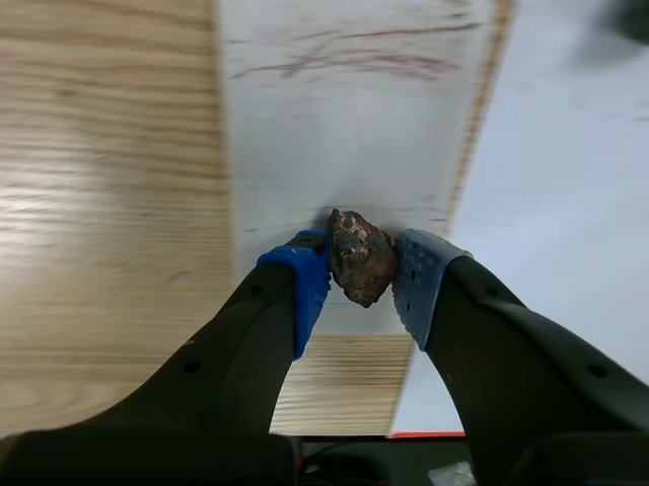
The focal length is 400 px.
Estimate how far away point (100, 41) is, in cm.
9.6
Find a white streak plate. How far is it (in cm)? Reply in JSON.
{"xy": [335, 152], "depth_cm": 10.0}
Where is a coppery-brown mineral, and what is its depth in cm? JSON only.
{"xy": [360, 261], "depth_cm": 12.5}
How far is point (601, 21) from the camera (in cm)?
9.7
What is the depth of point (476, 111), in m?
0.108
